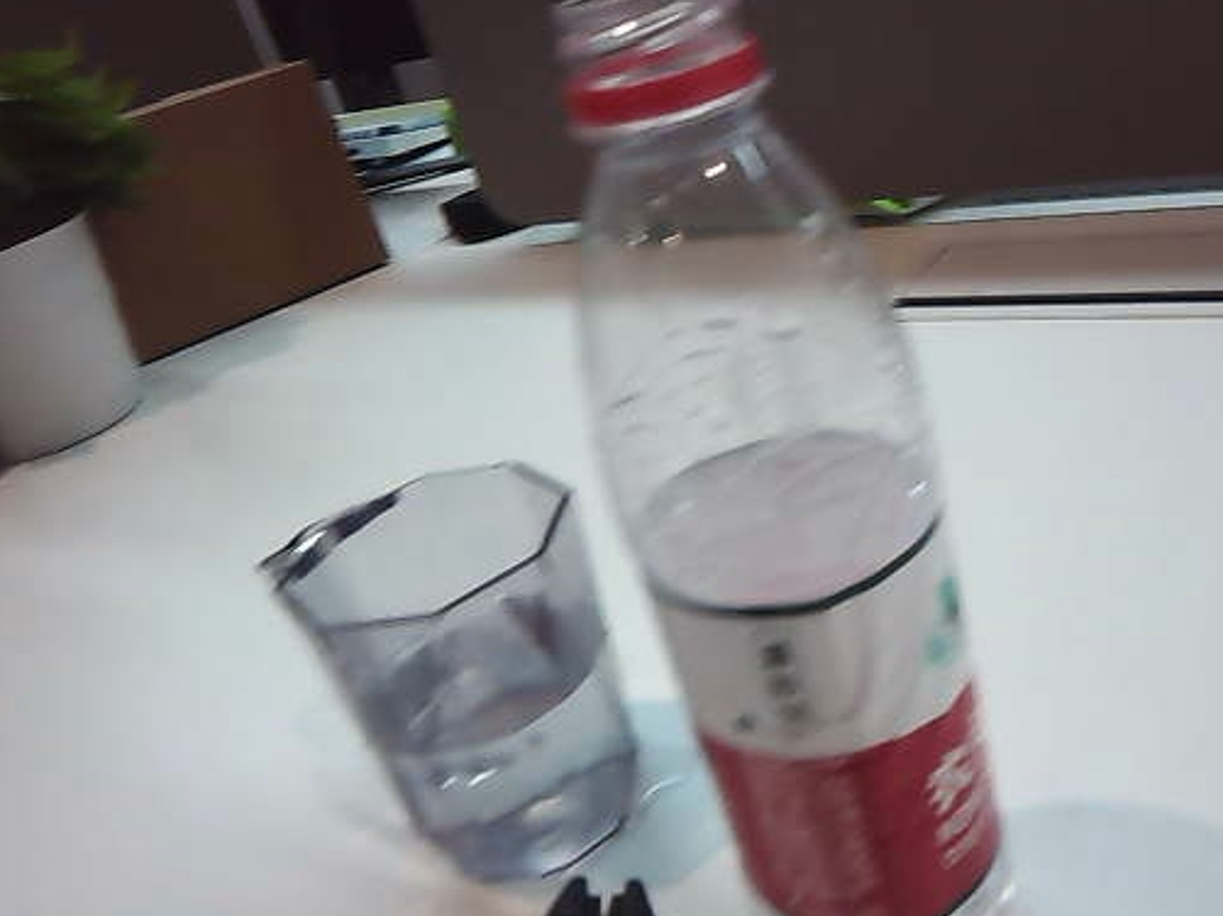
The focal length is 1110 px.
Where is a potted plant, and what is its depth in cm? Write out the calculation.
Position in the image: (28, 142)
Opposite edges: (34, 52), (34, 455)
Size in the image = 455 - 52 = 403 px
Actual size ≈ 27.3 cm
Distance = focal length · actual size / size in the image = 1110 · 27.3 / 403 = 75.2 cm
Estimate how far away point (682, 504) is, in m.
0.193
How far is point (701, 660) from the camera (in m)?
0.210
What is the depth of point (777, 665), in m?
0.202
